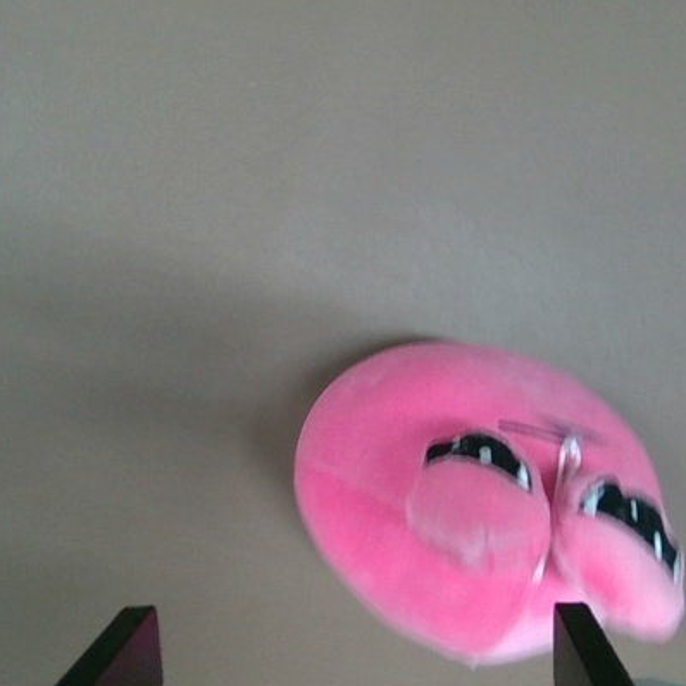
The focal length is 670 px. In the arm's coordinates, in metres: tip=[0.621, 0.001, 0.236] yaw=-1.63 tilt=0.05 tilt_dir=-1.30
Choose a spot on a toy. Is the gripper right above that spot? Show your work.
Toy: at (476, 498)
Spot straight below the gripper: (361, 485)
Error right in the image ≈ 0.037 m
Error up in the image ≈ 0.013 m
Image right, in the arm's axes = (cos(yaw), sin(yaw)) = (cos(-1.63), sin(-1.63)) = (-0.059, -0.998)
Image up, in the arm's axes = (-sin(yaw), cos(yaw)) = (0.998, -0.059)
Move = error right · image right + error up · image up = 0.037 · (-0.059, -0.998) + 0.013 · (0.998, -0.059) = (0.011, -0.038) m
Goal = tip + move = (0.621, 0.001) + (0.011, -0.038) = (0.632, -0.037) m
Length of the move = √(0.011² + (-0.038)²) = 0.040 m
Lined up (within 0.02 m)? 0.040 ≥ 0.02, so no
